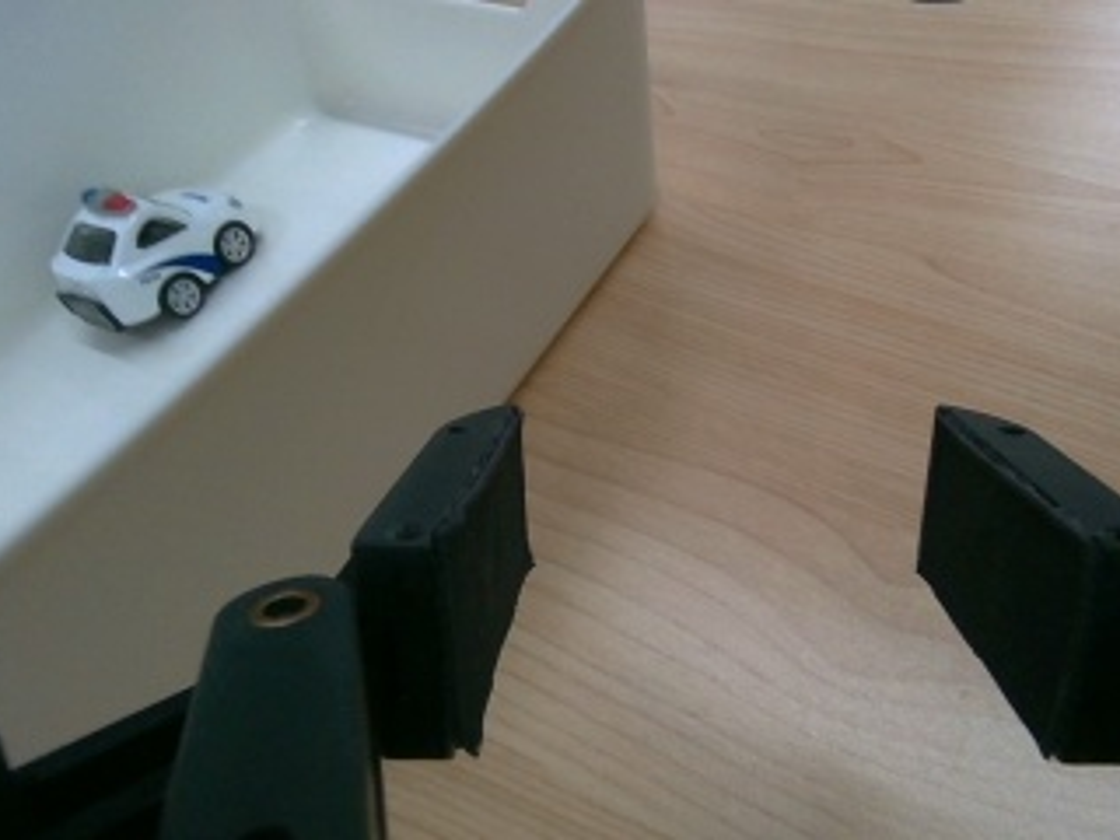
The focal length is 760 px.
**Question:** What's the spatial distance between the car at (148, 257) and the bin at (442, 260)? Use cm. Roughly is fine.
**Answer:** 15 centimetres

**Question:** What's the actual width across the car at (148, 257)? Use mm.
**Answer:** 40 millimetres

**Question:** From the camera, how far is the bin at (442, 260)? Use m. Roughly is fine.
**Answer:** 0.17 metres

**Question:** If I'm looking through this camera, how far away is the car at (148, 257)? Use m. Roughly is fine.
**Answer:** 0.25 metres

